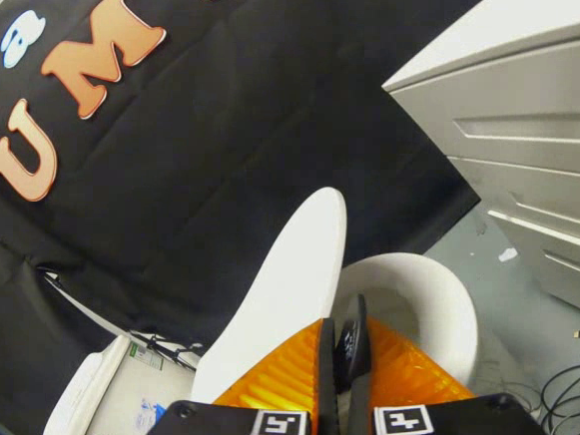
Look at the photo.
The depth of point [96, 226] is 1013 mm.
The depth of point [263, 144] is 921 mm.
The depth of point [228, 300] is 1186 mm.
